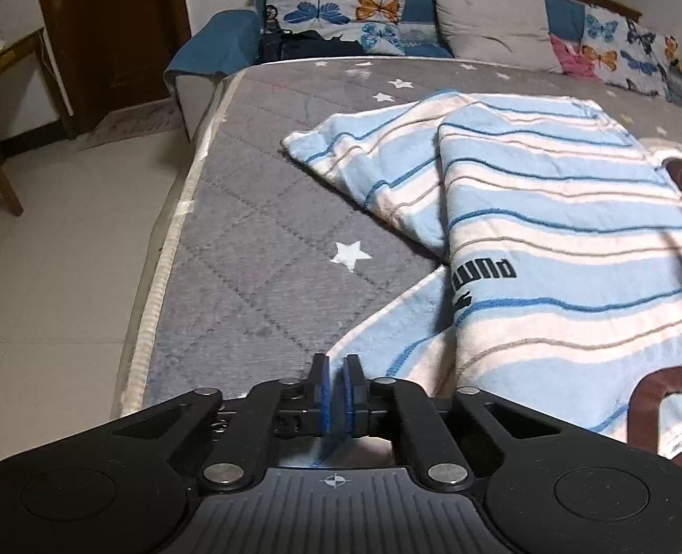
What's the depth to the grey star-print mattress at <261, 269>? 21.3 cm
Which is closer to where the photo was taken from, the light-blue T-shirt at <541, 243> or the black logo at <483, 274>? the black logo
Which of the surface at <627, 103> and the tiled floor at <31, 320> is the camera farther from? the tiled floor at <31, 320>
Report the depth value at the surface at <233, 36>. 105.9 cm
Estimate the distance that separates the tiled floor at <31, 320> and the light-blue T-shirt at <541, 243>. 145.5 cm
